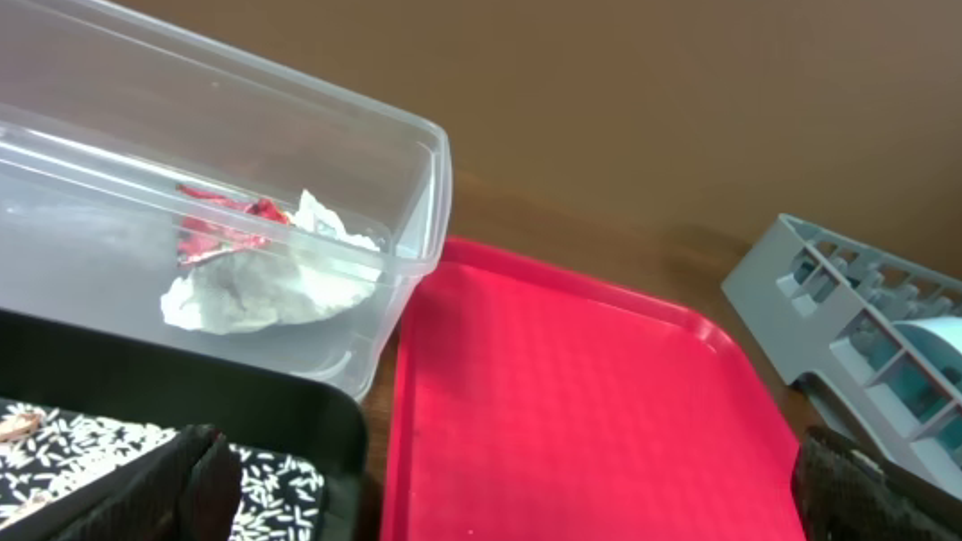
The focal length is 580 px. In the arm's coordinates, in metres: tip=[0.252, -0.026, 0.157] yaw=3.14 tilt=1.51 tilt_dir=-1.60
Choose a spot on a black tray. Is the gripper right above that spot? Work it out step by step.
Black tray: pixel (20, 357)
Spot straight below the gripper: below the picture
Gap right in the picture ~ -0.154 m
Gap up in the picture ~ 0.116 m
Picture right, in the arm's axes = (cos(yaw), sin(yaw)) = (cos(3.14), sin(3.14)) = (-1.000, 0.002)
Picture up, in the arm's axes = (-sin(yaw), cos(yaw)) = (-0.002, -1.000)
Move = gap right * picture right + gap up * picture up = -0.154 * (-1.000, 0.002) + 0.116 * (-0.002, -1.000) = (0.154, -0.116) m
Target = tip + move = (0.252, -0.026) + (0.154, -0.116) = (0.406, -0.142) m
Distance to move = sqrt(0.154**2 + (-0.116)**2) = 0.193 m
Lined up (within 0.02 m)? 0.193 >= 0.02, so no
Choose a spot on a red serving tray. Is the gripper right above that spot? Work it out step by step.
Red serving tray: pixel (593, 446)
Spot straight below the gripper: below the picture
Gap right in the picture ~ 0.124 m
Gap up in the picture ~ 0.181 m
Picture right, in the arm's axes = (cos(yaw), sin(yaw)) = (cos(3.14), sin(3.14)) = (-1.000, 0.002)
Picture up, in the arm's axes = (-sin(yaw), cos(yaw)) = (-0.002, -1.000)
Move = gap right * picture right + gap up * picture up = 0.124 * (-1.000, 0.002) + 0.181 * (-0.002, -1.000) = (-0.124, -0.181) m
Target = tip + move = (0.252, -0.026) + (-0.124, -0.181) = (0.128, -0.207) m
Distance to move = sqrt((-0.124)**2 + (-0.181)**2) = 0.219 m
Lined up (within 0.02 m)? 0.219 >= 0.02, so no
